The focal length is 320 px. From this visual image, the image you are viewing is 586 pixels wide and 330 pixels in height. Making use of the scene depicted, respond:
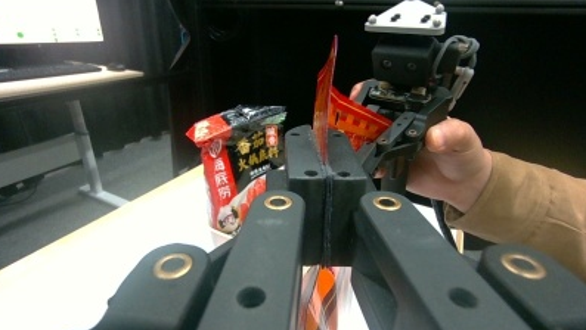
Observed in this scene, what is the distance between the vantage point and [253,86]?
1430mm

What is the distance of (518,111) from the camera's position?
0.91m

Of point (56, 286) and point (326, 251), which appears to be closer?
point (326, 251)

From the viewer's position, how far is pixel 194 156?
1.67 metres

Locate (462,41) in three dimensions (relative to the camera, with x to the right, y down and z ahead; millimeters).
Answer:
(123, -89, 231)

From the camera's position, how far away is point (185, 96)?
1520 mm

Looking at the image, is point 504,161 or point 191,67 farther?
point 191,67

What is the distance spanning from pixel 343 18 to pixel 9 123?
6.170 ft

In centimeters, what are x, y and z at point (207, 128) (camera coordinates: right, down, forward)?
(-10.7, -4.5, 40.0)

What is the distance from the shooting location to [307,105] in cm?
133.2

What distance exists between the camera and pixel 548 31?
33.22 inches

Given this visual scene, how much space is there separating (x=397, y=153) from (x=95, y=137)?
2.56 m

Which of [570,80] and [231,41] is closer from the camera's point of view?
[570,80]

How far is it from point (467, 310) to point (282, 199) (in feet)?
0.15

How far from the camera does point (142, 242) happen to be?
0.49m

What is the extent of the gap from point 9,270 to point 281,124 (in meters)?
0.45

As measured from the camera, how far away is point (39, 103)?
1.06 metres

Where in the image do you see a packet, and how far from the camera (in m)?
(238, 164), 0.450 m
